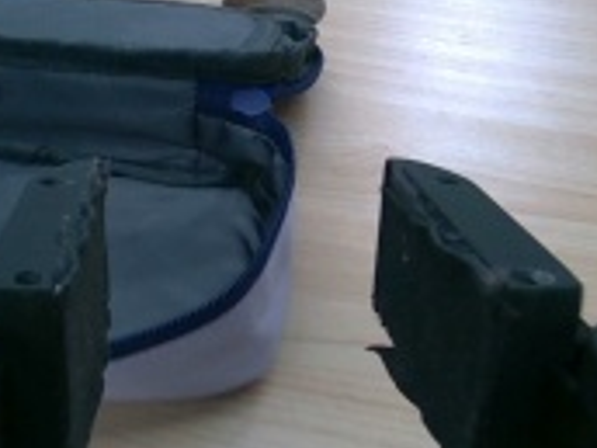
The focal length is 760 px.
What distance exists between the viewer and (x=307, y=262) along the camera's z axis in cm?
26.4

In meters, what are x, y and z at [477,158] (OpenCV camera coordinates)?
(0.067, -0.026, 0.303)

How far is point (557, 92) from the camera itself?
33.0 cm

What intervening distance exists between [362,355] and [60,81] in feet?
0.451

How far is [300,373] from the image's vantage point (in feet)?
0.777

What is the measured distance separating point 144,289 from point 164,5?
0.409 feet

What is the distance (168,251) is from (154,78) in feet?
0.198

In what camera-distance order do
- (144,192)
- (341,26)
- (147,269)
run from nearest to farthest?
1. (147,269)
2. (144,192)
3. (341,26)

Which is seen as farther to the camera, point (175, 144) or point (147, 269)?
point (175, 144)

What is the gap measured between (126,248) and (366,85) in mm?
139

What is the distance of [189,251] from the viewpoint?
241mm

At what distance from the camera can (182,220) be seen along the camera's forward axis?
9.81 inches

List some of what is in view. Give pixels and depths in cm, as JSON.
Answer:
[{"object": "pale underside", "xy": [220, 359], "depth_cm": 21.7}]

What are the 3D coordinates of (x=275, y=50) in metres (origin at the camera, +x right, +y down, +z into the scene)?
(-0.008, -0.059, 0.255)

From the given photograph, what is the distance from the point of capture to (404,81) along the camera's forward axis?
0.330 meters

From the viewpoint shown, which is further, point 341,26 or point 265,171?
point 341,26

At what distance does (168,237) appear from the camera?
24.4 cm

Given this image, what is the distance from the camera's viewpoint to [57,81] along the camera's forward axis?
0.255 meters
